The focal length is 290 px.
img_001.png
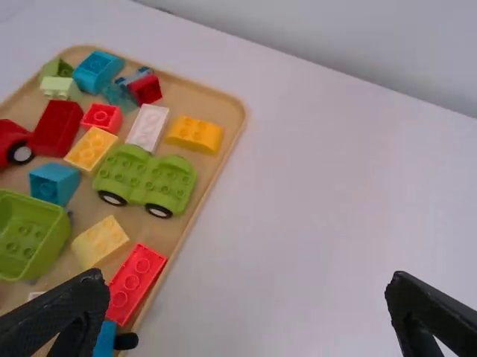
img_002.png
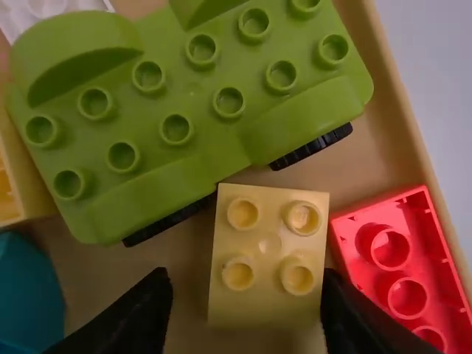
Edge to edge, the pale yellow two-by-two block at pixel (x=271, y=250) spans 3.2 centimeters.
